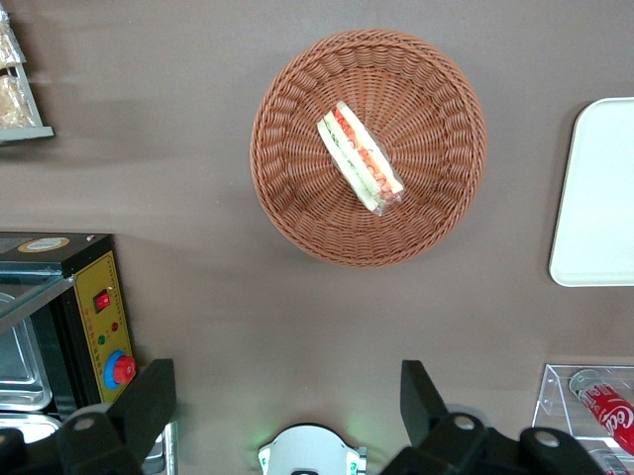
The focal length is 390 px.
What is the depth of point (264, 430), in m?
0.711
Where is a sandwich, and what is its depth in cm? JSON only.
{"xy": [360, 158], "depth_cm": 44.4}
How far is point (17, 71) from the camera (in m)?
0.504
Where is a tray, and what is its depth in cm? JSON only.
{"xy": [599, 198], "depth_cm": 53.7}
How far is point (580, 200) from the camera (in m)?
0.539
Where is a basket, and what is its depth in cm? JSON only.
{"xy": [297, 198], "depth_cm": 54.8}
